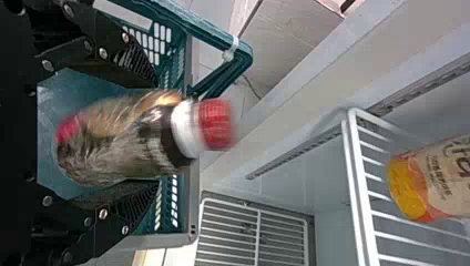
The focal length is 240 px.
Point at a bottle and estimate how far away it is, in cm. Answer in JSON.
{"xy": [429, 170], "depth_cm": 19.3}
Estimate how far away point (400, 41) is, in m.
0.191
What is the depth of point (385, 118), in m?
0.274
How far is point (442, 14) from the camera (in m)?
0.170
